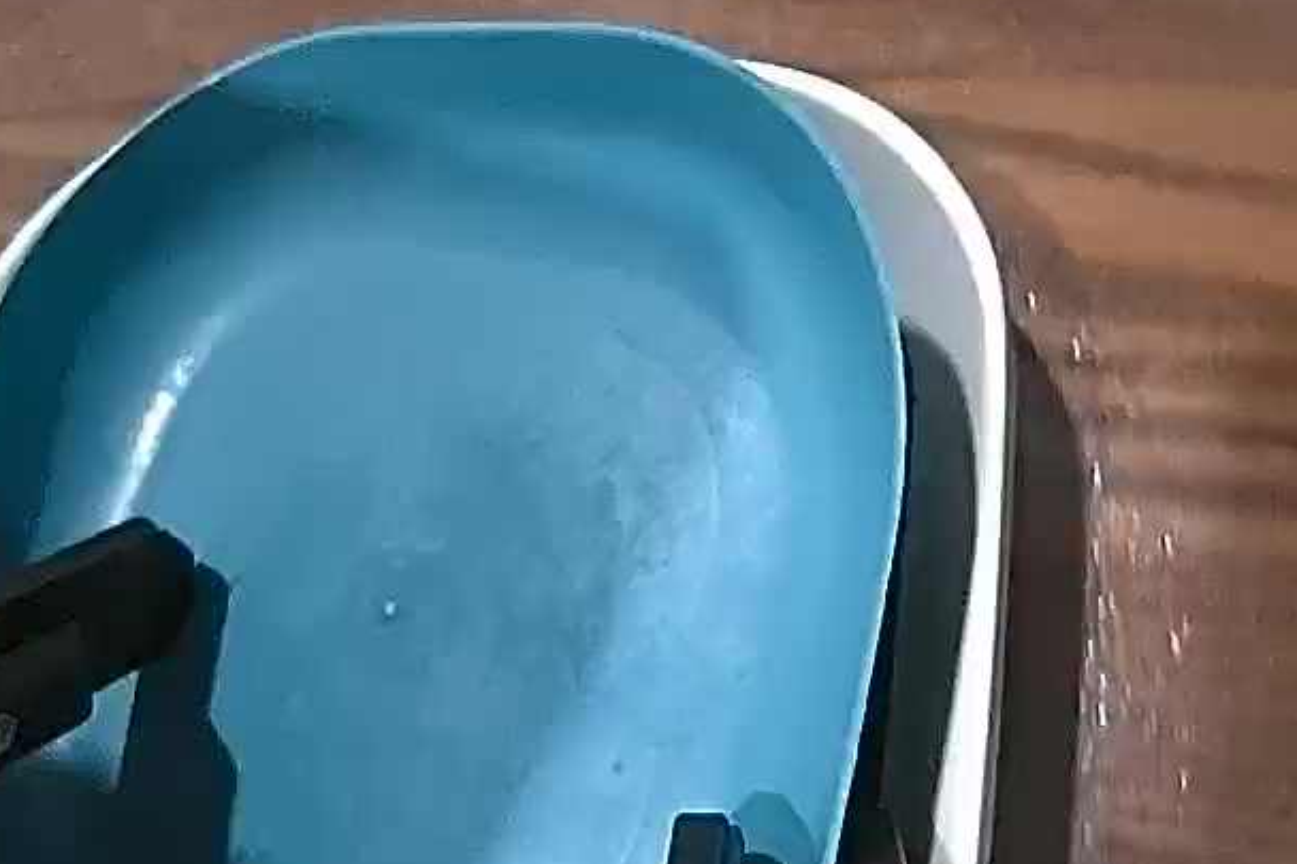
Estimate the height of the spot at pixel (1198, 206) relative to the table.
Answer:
0.0 cm
